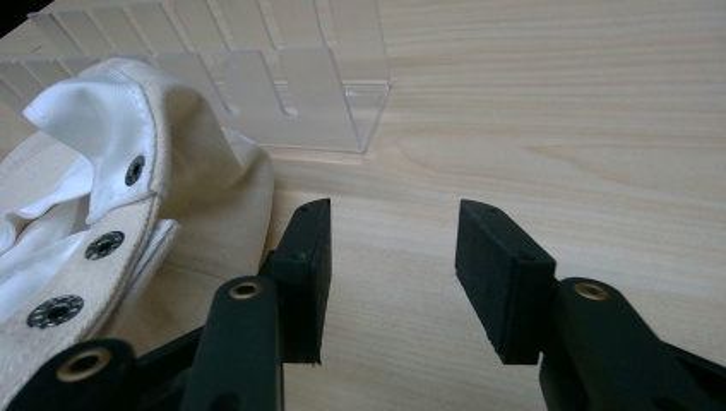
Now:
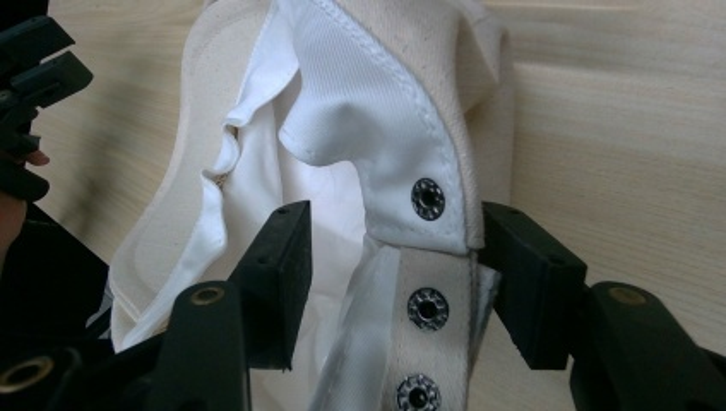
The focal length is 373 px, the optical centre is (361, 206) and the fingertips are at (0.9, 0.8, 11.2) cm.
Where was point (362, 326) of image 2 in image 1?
[32, 268]
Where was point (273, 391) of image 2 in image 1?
out of view
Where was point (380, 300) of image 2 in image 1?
[63, 252]
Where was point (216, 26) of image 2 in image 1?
[47, 142]
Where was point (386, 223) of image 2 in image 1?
[103, 200]
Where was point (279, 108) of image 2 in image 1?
[81, 211]
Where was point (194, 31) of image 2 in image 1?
[20, 147]
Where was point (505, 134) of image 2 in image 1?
[259, 217]
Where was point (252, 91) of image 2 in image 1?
[59, 191]
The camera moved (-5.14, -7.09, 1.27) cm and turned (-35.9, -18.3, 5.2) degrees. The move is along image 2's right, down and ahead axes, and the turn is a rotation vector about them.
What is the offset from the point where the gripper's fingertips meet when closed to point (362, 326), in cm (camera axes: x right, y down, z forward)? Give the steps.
Same point in image 1: (32, 268)
Lens distortion: small
Corrected for the turn = (32, 268) rotated by (35.9, 18.3, -5.2) degrees = (184, 53)
Parallax in y = 53 - 326 = -273 px
Pixels from centre = 53 - 206 = -153 px
Depth = (focal length * move down - pixels from centre * move ahead) / parallax = (373 * (-7.09) - (-153) * 1.27) / (-273) = (-2644.57 - (-194.31)) / (-273) = -2450.26 / (-273) = 9.0 cm
Right of the camera = (x - centre x) * depth / focal length = (362 - 361) * 9.0 / 373 = 0.0 cm
Down from the camera = (y - centre y) * depth / focal length = (326 - 206) * 9.0 / 373 = 2.9 cm
Offset = (right, down, depth) - fingertips = (0.0, 2.9, 9.0) - (0.9, 0.8, 11.2) = (-0.9, 2.1, -2.2) cm
Between the fingers? maybe
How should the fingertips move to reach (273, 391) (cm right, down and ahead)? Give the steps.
Same point in image 1: out of view, so can't triangulate
Depth ~ 21.1 cm
Right of the camera = (x - centre x) * depth / focal length = (273 - 361) * 21.1 / 373 = -5.0 cm
Down from the camera = (y - centre y) * depth / focal length = (391 - 206) * 21.1 / 373 = 10.5 cm
Offset = (right, down, depth) - fingertips = (-5.0, 10.5, 21.1) - (0.9, 0.8, 11.2) = (-5.9, 9.7, 9.9) cm
Between the fingers? no
